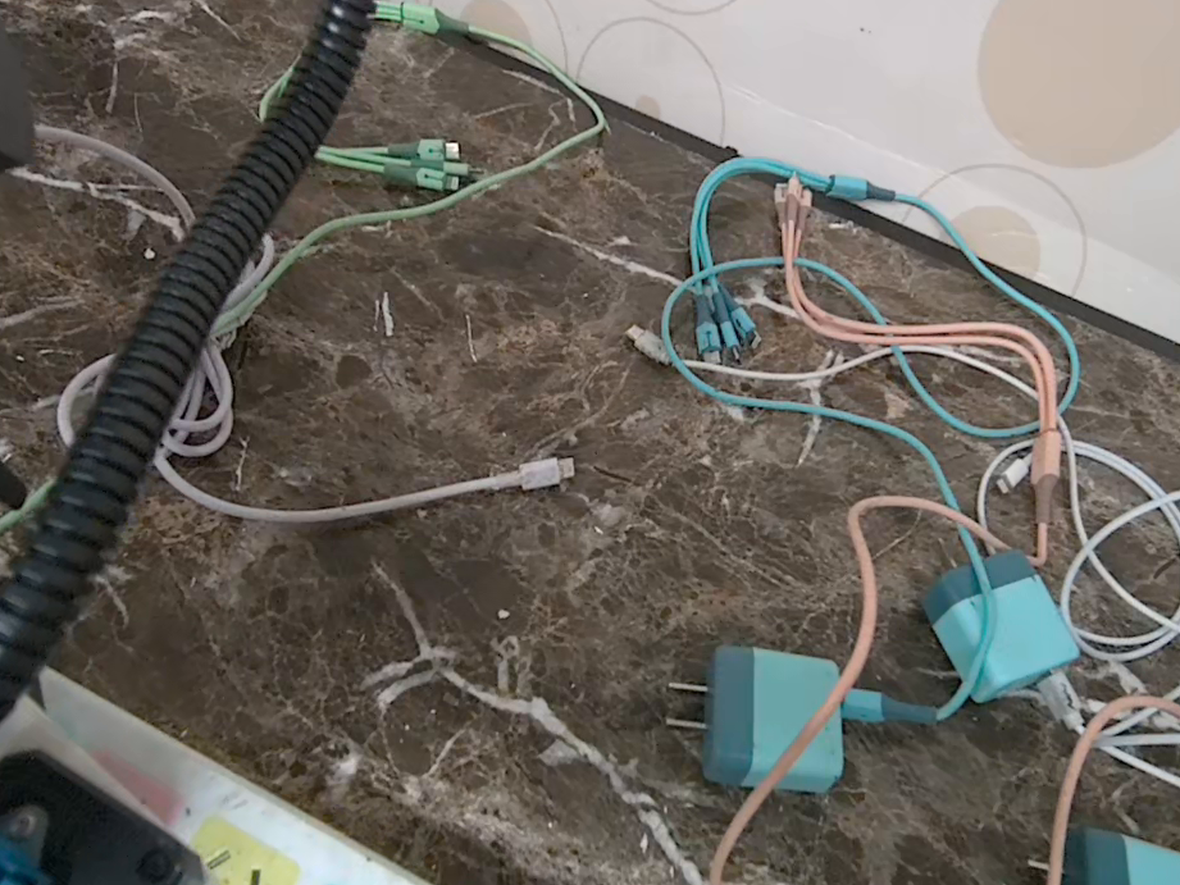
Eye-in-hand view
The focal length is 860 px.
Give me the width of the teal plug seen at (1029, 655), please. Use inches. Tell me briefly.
The teal plug seen at (1029, 655) measures 1.8 inches across.

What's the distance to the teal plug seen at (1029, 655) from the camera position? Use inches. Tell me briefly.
In camera coordinates, the teal plug seen at (1029, 655) has a depth of 12.7 inches.

